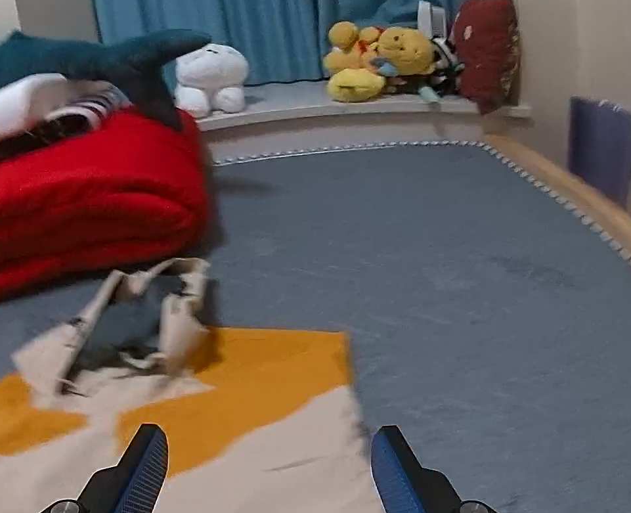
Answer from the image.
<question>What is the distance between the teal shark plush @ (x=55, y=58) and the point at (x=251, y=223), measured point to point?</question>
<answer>551 mm.</answer>
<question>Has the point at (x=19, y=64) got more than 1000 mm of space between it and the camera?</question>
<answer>Nope.</answer>
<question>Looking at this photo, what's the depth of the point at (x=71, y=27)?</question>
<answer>1140 mm.</answer>
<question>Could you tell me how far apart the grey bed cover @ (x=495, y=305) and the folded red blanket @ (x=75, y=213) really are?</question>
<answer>644 mm.</answer>
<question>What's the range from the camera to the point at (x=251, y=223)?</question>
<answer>789 mm.</answer>
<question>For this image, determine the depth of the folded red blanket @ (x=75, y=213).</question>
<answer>563 mm.</answer>
